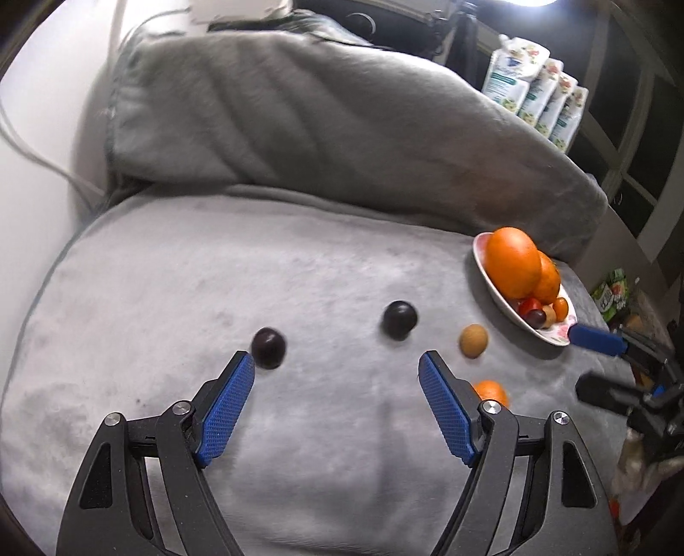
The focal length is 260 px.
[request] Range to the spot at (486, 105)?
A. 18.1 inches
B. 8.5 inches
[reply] B.
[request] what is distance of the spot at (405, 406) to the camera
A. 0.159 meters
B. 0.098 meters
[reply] A.
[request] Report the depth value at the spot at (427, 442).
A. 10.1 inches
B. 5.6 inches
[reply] B.
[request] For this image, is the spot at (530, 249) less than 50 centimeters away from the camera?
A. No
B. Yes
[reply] B.
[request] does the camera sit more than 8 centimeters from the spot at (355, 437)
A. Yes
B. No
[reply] A.
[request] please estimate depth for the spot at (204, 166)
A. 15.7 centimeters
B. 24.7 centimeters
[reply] B.
